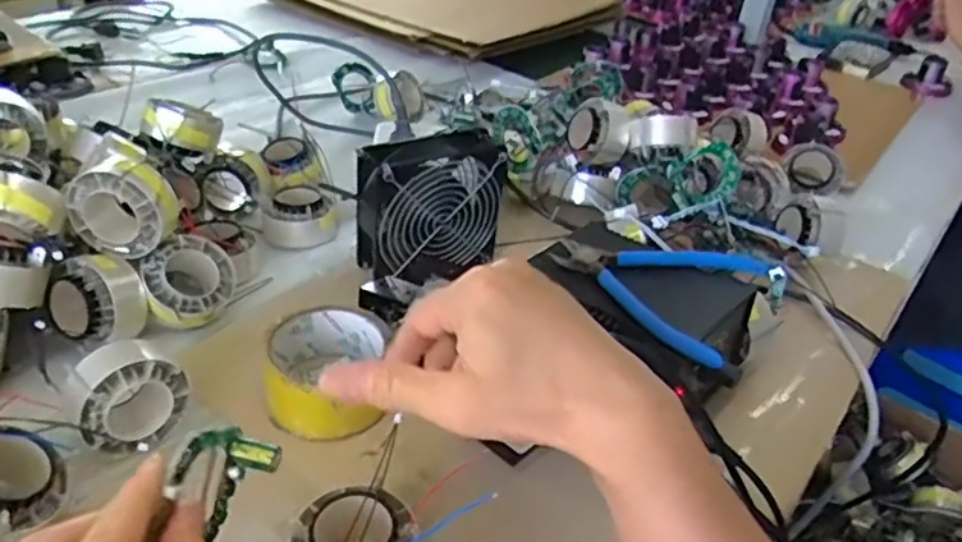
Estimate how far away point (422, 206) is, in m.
0.571
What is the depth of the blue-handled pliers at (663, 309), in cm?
48.3
